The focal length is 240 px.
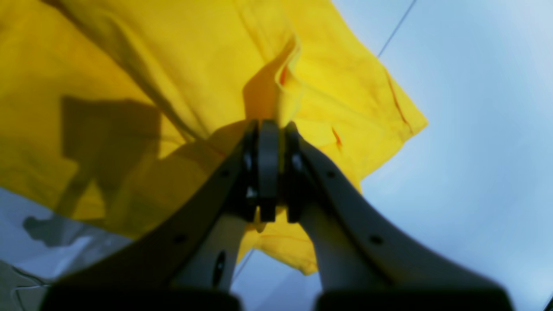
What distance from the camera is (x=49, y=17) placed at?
0.112 metres

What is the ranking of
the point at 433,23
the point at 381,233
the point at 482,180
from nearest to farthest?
the point at 381,233, the point at 433,23, the point at 482,180

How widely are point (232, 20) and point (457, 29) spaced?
0.188 m

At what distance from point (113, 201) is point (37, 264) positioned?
6.5 cm

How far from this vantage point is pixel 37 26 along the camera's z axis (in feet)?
0.364

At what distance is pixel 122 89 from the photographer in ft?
0.415

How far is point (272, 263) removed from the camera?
211mm

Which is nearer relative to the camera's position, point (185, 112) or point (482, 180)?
point (185, 112)

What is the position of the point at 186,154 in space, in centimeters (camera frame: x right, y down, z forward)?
(-5.6, -0.1, 14.6)

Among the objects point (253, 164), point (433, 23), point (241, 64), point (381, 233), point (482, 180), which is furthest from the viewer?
point (482, 180)

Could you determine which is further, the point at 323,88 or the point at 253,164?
the point at 323,88

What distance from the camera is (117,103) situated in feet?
0.425

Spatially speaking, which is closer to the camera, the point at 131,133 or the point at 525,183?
the point at 131,133

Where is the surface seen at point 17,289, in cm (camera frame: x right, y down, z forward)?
(-16.9, 8.7, 14.9)

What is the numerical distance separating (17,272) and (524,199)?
1.708 ft

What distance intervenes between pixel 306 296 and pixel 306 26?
9.53 inches

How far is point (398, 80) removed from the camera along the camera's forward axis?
0.192 metres

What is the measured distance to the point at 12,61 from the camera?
112mm

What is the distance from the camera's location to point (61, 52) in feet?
0.388

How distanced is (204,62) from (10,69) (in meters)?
0.093

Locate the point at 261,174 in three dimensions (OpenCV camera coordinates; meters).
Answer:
(-0.006, 0.007, 0.092)

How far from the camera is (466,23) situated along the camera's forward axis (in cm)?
19.6

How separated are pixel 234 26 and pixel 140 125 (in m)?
0.076
